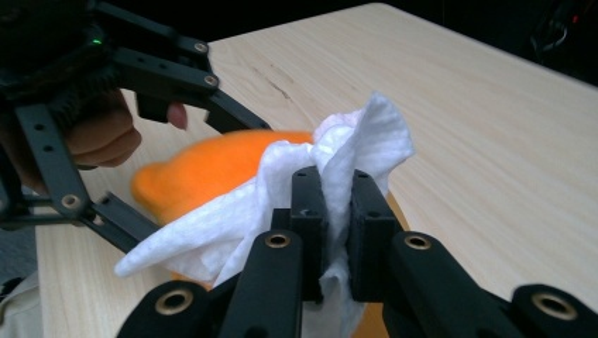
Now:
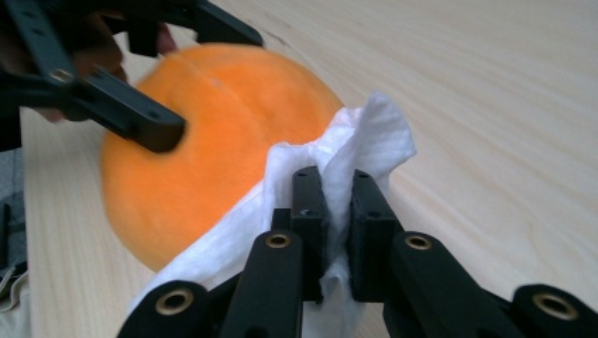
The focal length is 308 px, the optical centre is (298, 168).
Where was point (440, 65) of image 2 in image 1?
[420, 137]
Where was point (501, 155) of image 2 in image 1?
[464, 225]
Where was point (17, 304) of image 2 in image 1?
[1, 325]
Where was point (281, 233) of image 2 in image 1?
on the gripper
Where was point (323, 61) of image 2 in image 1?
[321, 119]
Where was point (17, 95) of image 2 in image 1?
moved
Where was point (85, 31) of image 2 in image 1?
moved
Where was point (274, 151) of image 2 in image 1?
moved
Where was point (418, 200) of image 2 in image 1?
hidden
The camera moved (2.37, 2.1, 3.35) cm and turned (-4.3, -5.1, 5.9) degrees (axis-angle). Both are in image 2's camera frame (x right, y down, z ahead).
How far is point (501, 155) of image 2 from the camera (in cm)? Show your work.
Same point in image 1: (464, 225)
Lens distortion: small
Without the rotation = (464, 225) rotated by (4.3, 5.1, -5.9) degrees = (504, 184)
Disparity in y = 184 - 155 = 29 px
Pixels from centre = 184 - 168 = 16 px
Depth = (focal length × move down - pixels from centre × move ahead) / disparity = (308 × 2.1 - 16 × 3.35) / 29 = (646.8 - 53.6) / 29 = 593.2 / 29 = 20.5 cm
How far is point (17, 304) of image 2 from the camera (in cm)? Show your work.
Same point in image 1: (1, 325)
Lens distortion: small
Without the rotation = (1, 325) rotated by (4.3, 5.1, -5.9) degrees = (73, 312)
Disparity in x = 73 - 17 = 56 px
Pixels from centre = 73 - 298 = -225 px
Depth = (focal length × move right - pixels from centre × move ahead) / disparity = (308 × 2.37 - (-225) × 3.35) / 56 = (729.96 - (-753.75)) / 56 = 1483.71 / 56 = 26.5 cm
